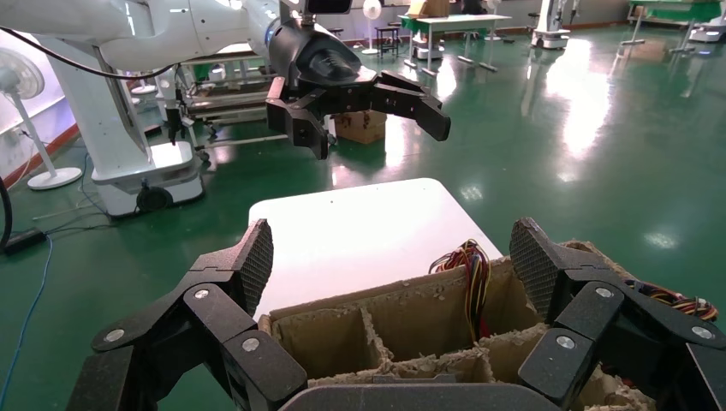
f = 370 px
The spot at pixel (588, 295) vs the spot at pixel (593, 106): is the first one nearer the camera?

yes

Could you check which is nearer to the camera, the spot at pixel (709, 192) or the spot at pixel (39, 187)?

the spot at pixel (709, 192)

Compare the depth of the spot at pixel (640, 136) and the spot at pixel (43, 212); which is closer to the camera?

the spot at pixel (43, 212)

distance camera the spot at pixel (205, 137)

about 3.30 m

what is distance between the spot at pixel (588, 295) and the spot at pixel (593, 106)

about 4.05 m

